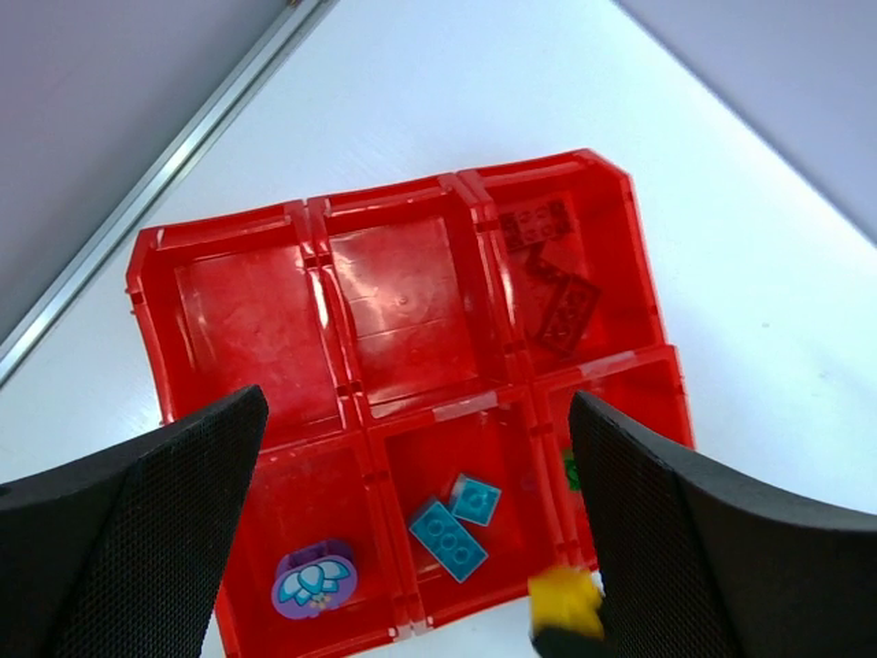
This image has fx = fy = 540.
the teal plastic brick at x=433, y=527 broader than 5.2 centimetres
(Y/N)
N.
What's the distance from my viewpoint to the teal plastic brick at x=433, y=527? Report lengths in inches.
16.8 inches.
